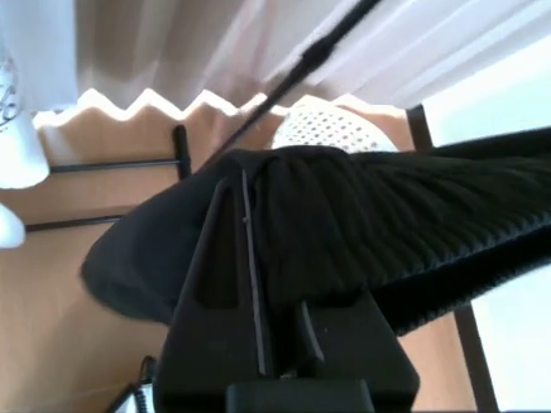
Question: From the camera's point of view, which is nearer: the spot at pixel (5, 259) or the spot at pixel (345, 121)?
Answer: The spot at pixel (5, 259) is nearer the lens.

Question: Figure out the depth difference between the spot at pixel (190, 128) and the closer spot at pixel (133, 340)
In centimetres, please. No need to be exact.
Answer: 22 cm farther.

Question: Distance from the spot at pixel (345, 121) to the spot at pixel (190, 128)? In centimetres, please. No need to be exact.
Answer: About 50 cm.

Question: Distance from the spot at pixel (346, 118) to the spot at pixel (30, 360)? In centimetres, please. No need to be exact.
Answer: Roughly 111 cm.

